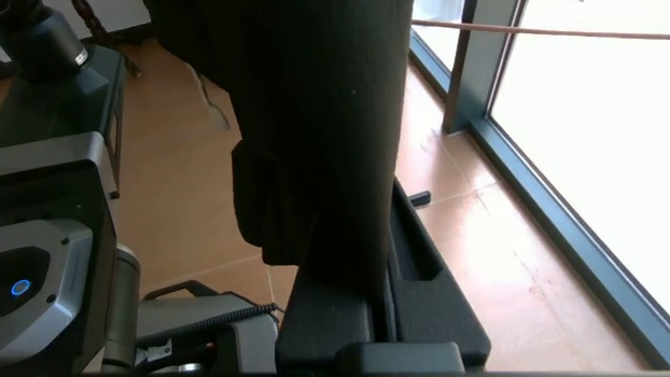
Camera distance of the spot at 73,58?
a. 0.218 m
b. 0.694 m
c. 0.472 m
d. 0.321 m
c
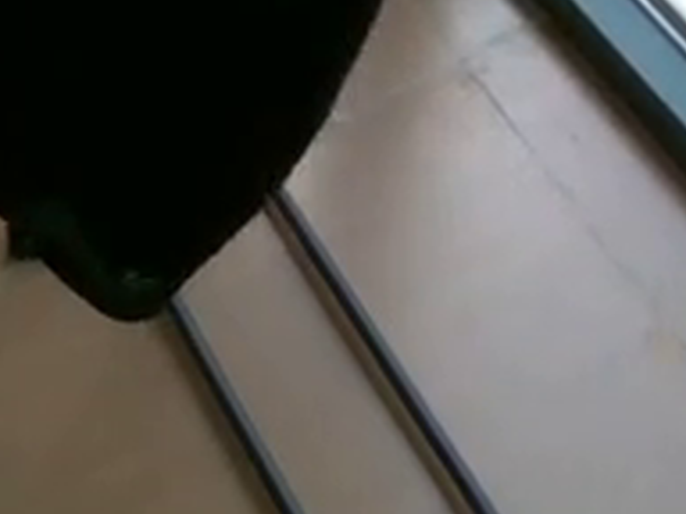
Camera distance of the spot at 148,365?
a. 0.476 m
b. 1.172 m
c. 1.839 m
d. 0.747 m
b
